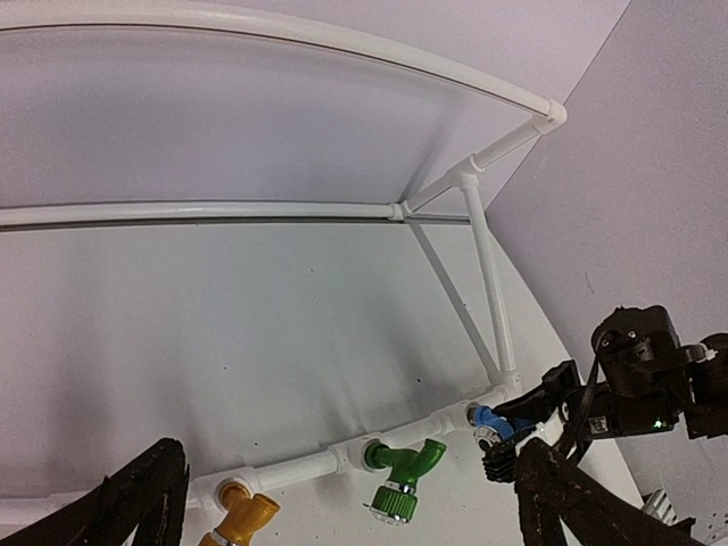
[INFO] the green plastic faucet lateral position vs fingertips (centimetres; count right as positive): 3.2
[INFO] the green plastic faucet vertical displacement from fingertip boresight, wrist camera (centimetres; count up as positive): -22.1
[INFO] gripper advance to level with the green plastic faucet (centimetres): 10.8
